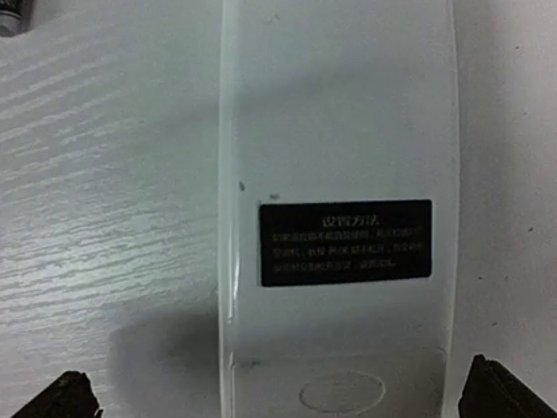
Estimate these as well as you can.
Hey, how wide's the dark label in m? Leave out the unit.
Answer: 0.017
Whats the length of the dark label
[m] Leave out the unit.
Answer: 0.037
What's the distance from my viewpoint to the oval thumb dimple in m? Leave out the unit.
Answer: 0.093
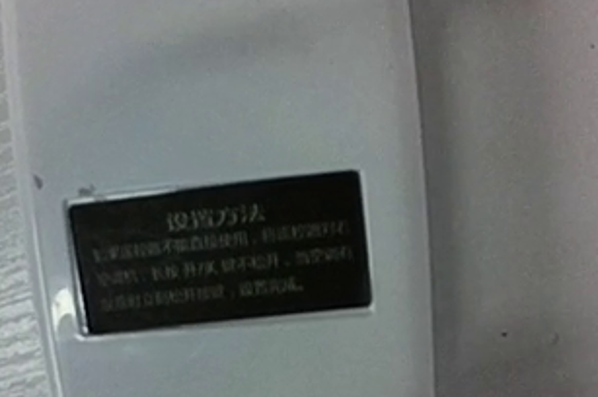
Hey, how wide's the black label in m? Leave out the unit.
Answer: 0.017
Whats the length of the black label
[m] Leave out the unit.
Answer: 0.036
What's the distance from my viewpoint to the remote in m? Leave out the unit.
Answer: 0.078
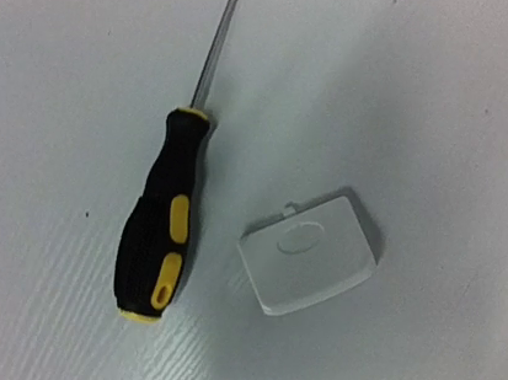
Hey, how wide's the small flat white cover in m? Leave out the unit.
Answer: 0.050
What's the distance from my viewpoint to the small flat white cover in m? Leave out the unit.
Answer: 0.168
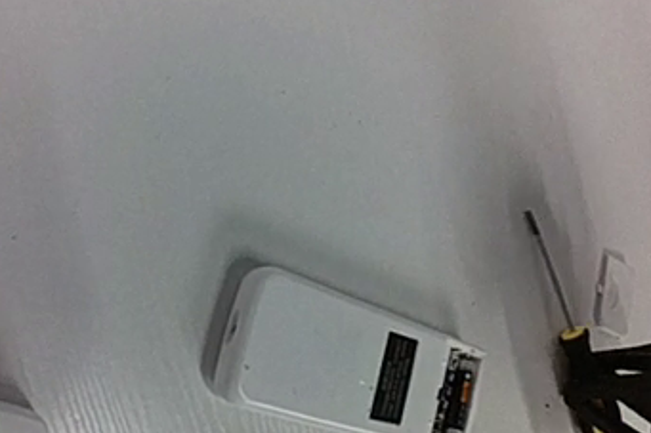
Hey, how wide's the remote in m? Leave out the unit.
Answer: 0.051
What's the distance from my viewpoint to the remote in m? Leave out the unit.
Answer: 0.248
